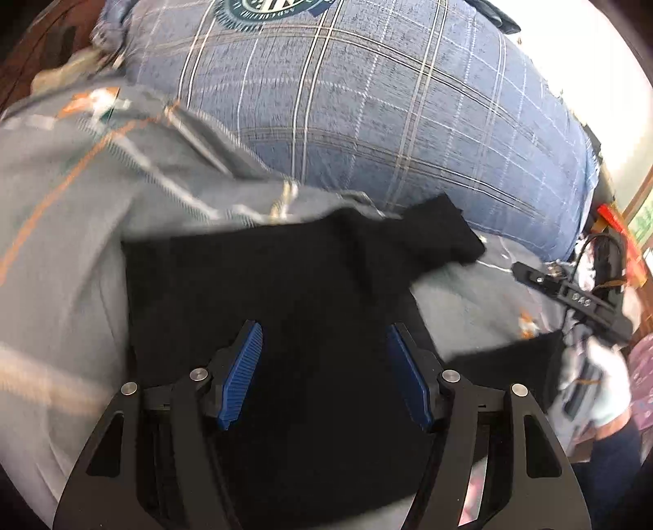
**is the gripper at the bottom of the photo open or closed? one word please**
open

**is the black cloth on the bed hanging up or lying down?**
lying down

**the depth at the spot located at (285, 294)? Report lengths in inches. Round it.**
About 8 inches from the camera.

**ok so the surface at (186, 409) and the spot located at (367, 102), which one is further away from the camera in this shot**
The spot located at (367, 102), by depth.

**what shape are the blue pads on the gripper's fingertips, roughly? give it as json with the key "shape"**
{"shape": "rectangular"}

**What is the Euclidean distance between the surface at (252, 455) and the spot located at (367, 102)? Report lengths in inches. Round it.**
Approximately 15 inches.

